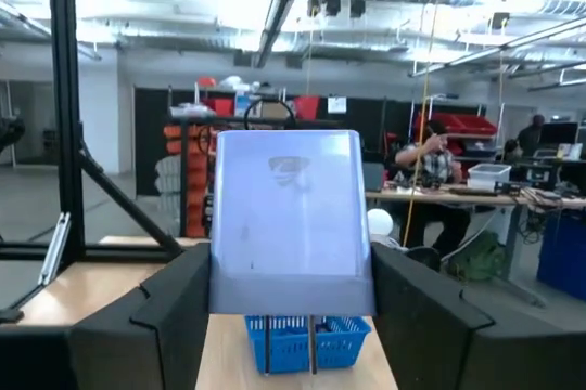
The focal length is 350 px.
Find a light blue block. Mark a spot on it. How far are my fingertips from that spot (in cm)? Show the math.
Where the fingertips would meet: pixel (286, 256), depth ≈ 10.9 cm
Light blue block: pixel (287, 222), depth ≈ 9.1 cm
Ahead = object depth − fingertip depth = 9.1 − 10.9 = -1.8 cm
Right of the fingertips ≈ -0.2 cm
Down from the fingertips ≈ -1.2 cm
Total distance = √(ahead² + right² + down²) = √((-1.8)² + (-0.2)² + (-1.2)²) = 2.2 cm
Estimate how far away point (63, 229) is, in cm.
70.3
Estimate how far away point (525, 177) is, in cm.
345.0
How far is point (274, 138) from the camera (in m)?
0.099
